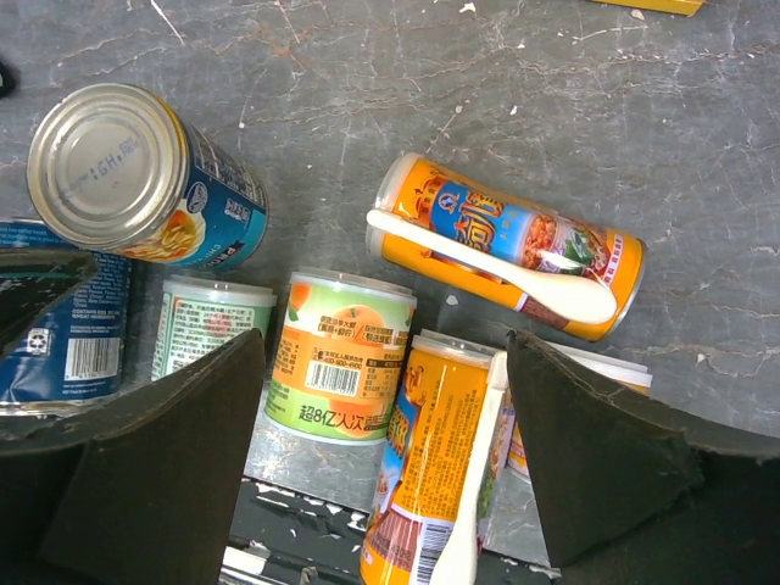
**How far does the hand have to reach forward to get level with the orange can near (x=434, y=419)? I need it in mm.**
24

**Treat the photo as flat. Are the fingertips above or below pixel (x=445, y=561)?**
above

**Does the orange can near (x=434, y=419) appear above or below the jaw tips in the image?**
below

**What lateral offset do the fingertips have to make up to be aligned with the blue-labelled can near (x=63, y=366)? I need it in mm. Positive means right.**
-187

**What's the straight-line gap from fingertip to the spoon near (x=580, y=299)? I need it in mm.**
133

